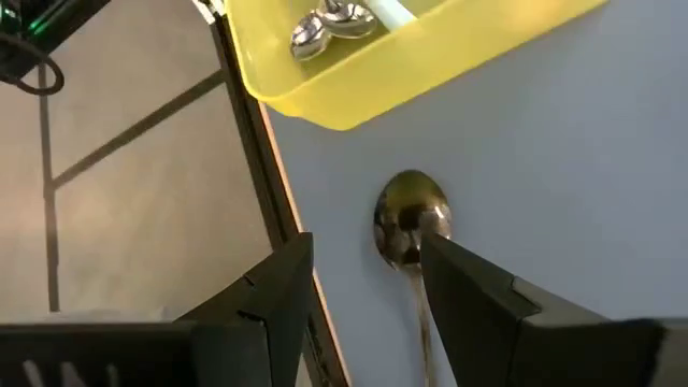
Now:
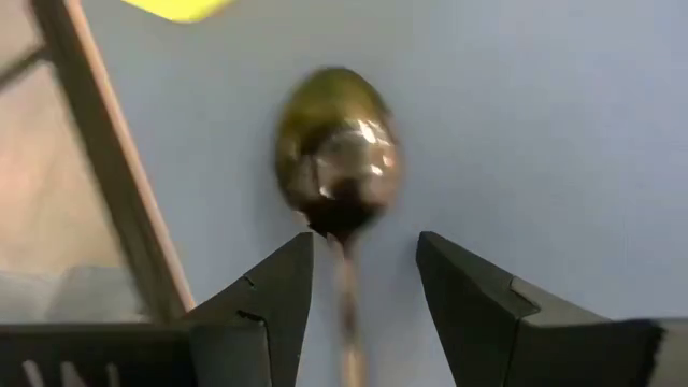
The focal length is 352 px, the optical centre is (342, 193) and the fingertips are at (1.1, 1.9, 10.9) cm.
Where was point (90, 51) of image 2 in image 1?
[277, 158]
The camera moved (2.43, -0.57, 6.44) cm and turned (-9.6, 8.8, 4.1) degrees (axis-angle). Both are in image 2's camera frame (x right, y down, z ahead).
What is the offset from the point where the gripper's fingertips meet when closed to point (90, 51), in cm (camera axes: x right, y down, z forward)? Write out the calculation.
Match in image 1: (277, 158)
Lens distortion: small
Corrected for the turn = (277, 158) rotated by (9.6, -8.8, -4.1) degrees = (211, 101)
Disparity in x = 211 - 90 = 121 px
Pixels from centre = 211 - 342 = -131 px
Depth = (focal length · move right - pixels from centre · move ahead) / disparity = (352 · 2.43 - (-131) · 6.44) / 121 = (855.36 - (-843.64)) / 121 = 1699 / 121 = 14.0 cm
Right of the camera ≈ -10.2 cm
Down from the camera ≈ -5.7 cm
From the fingertips = (right, down, depth) - fingertips = (-10.2, -5.7, 14.0) - (1.1, 1.9, 10.9) = (-11.3, -7.6, 3.1) cm
Between the fingers? no
